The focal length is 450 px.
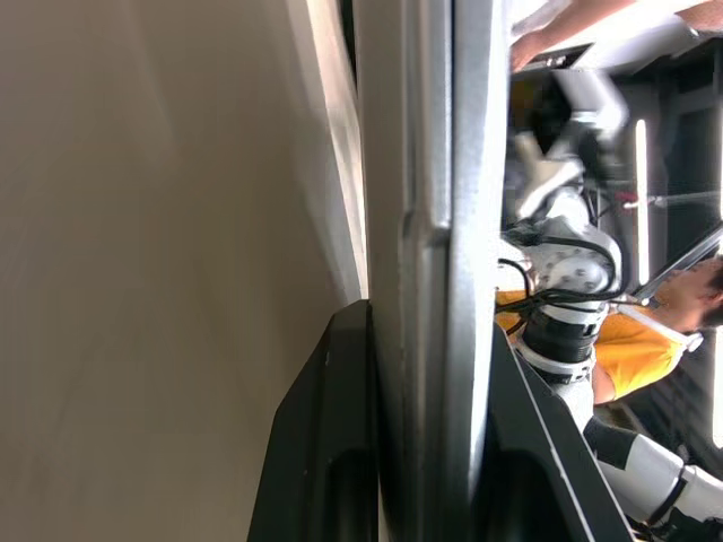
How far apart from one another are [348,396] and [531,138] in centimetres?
25.2

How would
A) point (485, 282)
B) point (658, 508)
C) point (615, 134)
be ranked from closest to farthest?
point (485, 282) → point (615, 134) → point (658, 508)

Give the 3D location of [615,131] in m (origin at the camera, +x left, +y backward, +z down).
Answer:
(-0.138, -0.247, -0.076)

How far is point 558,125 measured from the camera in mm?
261

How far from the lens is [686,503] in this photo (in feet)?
1.212

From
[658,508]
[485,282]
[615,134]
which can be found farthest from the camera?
[658,508]

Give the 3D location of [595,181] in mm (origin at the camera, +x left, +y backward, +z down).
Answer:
(-135, -261, -51)

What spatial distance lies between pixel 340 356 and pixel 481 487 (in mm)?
28

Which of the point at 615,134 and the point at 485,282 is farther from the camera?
the point at 615,134

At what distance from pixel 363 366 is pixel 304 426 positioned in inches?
0.49

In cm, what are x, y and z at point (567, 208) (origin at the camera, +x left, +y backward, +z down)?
(-13.6, -30.2, -4.1)

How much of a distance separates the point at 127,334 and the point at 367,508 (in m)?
0.056

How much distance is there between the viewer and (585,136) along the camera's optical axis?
25.1cm

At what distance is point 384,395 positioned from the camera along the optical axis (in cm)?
6.6

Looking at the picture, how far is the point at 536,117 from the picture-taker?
0.271 meters

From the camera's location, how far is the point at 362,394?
0.065m

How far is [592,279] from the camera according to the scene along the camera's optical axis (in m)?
0.345

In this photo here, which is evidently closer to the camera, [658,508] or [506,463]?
[506,463]

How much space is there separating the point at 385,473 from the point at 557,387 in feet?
1.151

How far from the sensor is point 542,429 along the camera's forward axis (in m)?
0.062

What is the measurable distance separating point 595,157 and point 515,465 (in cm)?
23.9

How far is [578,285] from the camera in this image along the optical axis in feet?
1.144

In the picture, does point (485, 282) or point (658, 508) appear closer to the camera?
point (485, 282)
